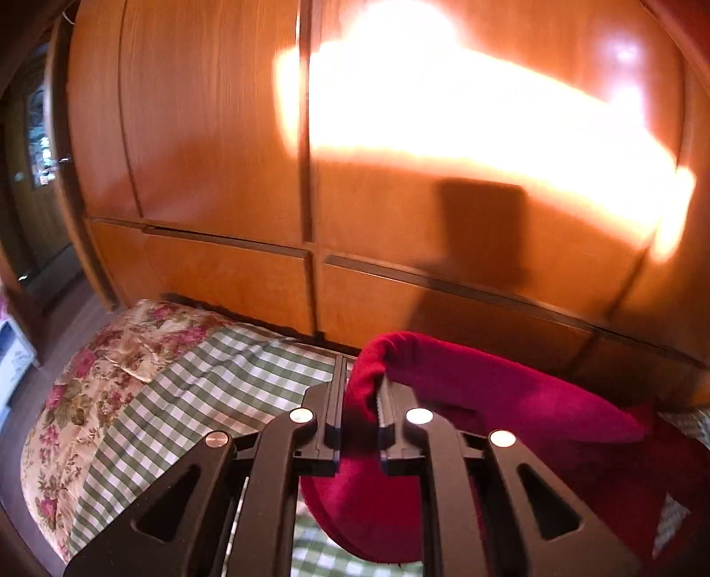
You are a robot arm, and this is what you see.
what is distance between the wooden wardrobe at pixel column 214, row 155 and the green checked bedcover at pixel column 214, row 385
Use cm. approx. 29.9 cm
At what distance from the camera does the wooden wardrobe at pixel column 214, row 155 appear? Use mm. approx. 296 mm
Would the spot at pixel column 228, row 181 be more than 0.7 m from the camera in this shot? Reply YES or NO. NO
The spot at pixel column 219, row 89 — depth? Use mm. approx. 237 mm
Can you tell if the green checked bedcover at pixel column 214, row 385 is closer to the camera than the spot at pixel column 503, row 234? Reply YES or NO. NO
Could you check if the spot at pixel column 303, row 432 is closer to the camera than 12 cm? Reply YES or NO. YES
